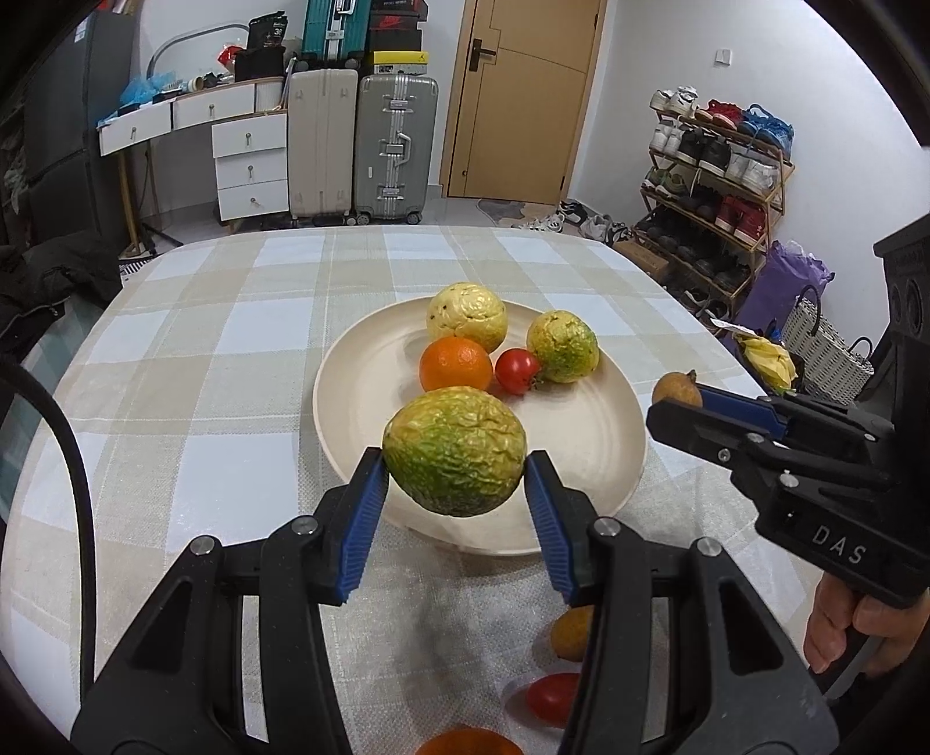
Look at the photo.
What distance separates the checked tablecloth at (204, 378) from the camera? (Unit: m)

0.204

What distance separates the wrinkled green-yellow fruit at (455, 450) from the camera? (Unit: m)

0.102

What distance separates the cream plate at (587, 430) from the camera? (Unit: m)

0.216

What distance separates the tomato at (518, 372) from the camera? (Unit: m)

0.216

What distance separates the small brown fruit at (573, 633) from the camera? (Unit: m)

0.106

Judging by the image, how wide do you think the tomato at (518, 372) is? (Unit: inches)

1.0

